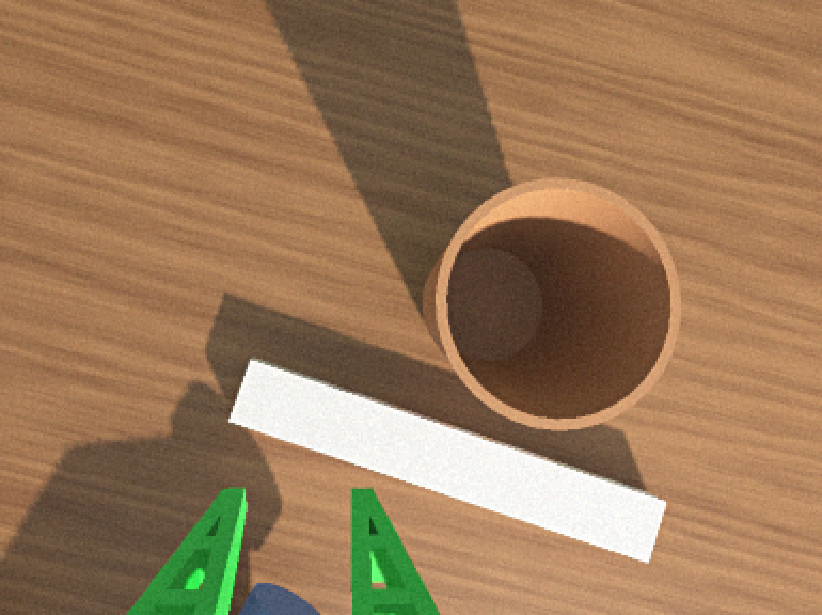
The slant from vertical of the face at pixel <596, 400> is 9 degrees.
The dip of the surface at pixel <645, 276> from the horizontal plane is 82 degrees.
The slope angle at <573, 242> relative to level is 82 degrees.
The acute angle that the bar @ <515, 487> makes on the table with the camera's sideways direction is 19 degrees.
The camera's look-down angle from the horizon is 81 degrees.
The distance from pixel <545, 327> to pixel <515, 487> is 0.059 m.
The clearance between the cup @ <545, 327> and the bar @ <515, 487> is 0.021 m.
